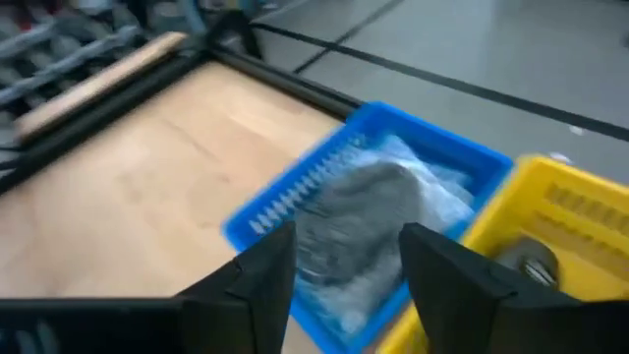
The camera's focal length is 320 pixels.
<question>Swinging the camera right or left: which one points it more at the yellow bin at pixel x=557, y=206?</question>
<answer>Right.</answer>
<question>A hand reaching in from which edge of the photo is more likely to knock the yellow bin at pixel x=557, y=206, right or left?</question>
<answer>Right.</answer>
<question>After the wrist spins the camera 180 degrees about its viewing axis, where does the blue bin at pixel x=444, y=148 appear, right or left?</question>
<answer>Left.</answer>
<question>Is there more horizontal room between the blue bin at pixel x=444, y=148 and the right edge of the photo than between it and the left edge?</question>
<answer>No.</answer>
